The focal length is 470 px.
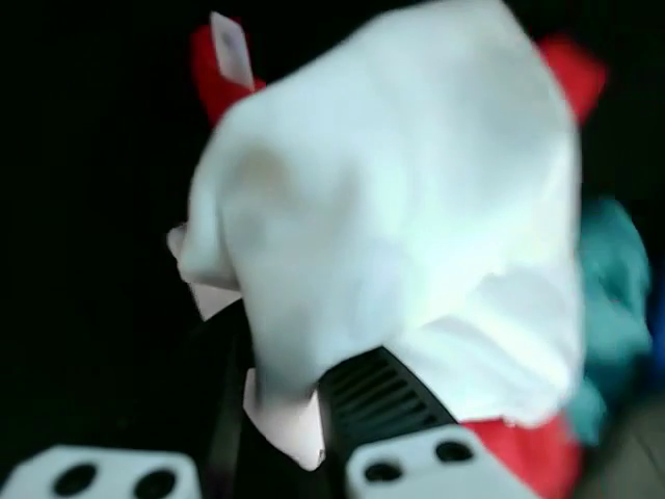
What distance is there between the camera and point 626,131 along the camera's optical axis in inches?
8.51

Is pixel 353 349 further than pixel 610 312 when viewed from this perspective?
No

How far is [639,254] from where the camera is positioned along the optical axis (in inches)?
8.89

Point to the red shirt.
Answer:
[535,457]

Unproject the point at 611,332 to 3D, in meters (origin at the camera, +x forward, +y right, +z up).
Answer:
(0.234, 0.139, -0.041)

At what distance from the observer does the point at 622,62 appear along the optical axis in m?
0.210

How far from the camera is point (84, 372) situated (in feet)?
0.773

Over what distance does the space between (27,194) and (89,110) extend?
50mm

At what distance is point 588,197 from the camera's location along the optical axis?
0.222 m

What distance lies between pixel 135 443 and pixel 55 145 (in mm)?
175

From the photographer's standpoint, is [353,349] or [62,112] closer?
[353,349]

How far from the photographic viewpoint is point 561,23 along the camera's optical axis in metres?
0.207

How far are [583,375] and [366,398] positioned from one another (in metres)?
0.176

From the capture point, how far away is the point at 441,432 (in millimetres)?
94

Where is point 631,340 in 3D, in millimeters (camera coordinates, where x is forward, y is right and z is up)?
(234, 149, -45)

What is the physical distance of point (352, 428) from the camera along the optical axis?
10.0cm

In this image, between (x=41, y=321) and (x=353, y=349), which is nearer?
(x=353, y=349)

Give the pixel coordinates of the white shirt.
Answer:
(395, 208)

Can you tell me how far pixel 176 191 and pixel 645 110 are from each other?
0.720ft
